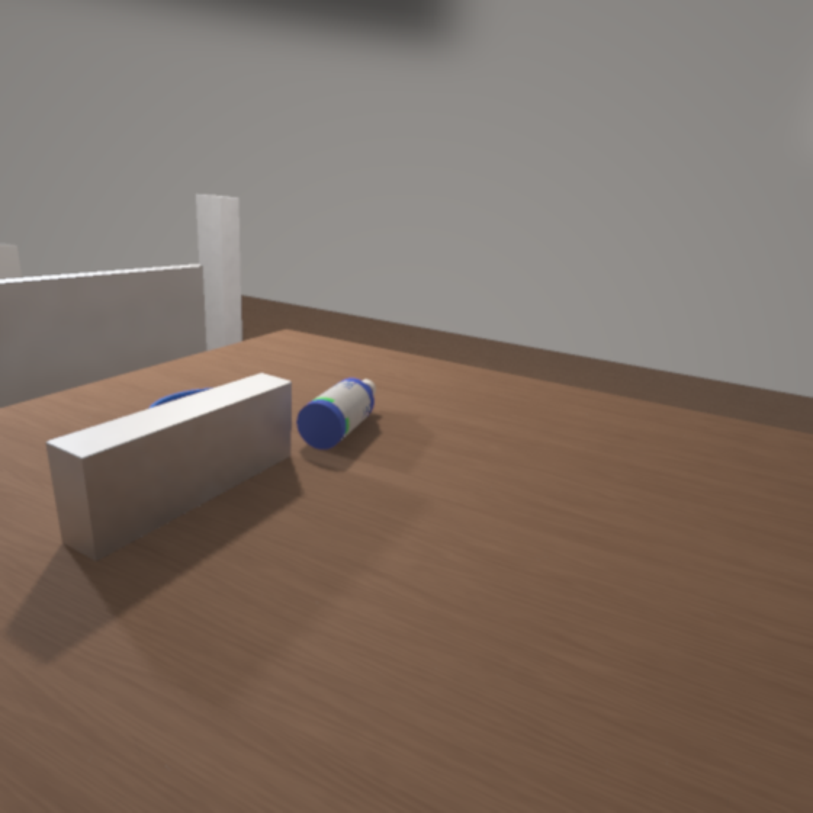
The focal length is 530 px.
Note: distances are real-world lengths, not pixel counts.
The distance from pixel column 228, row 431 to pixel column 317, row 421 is 14.1 cm.
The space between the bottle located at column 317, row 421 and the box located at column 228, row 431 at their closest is 3.1 cm.
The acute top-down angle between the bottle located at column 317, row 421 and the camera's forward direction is 15°.
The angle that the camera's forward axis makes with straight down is 69°.
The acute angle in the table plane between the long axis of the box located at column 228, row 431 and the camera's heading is 26°.
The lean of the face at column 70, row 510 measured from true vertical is 0°.
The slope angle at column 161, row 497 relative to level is 90°.
